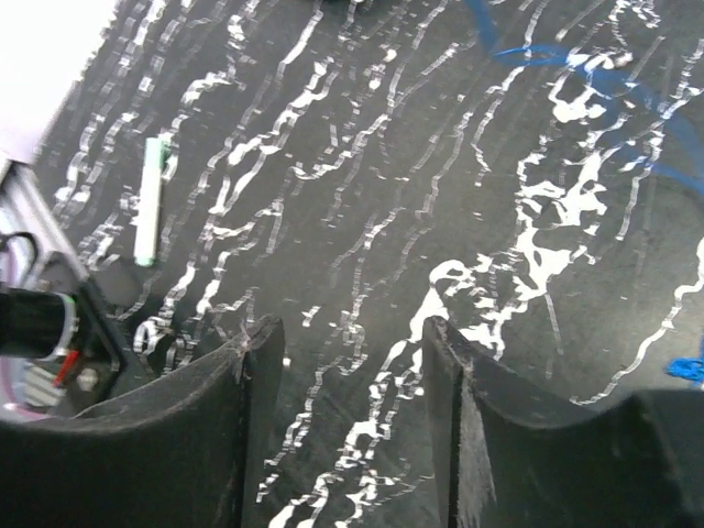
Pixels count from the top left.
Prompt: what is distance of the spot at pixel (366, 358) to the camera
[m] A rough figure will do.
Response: Maybe 0.28 m.

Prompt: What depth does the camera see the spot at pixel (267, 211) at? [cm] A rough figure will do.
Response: Around 36 cm.

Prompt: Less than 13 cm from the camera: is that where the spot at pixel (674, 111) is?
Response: no

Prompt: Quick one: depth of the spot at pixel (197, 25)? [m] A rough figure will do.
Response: The spot at pixel (197, 25) sits about 0.48 m away.

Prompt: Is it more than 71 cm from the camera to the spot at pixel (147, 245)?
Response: no

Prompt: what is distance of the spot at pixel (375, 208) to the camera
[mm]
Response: The camera is 304 mm from the spot at pixel (375, 208).

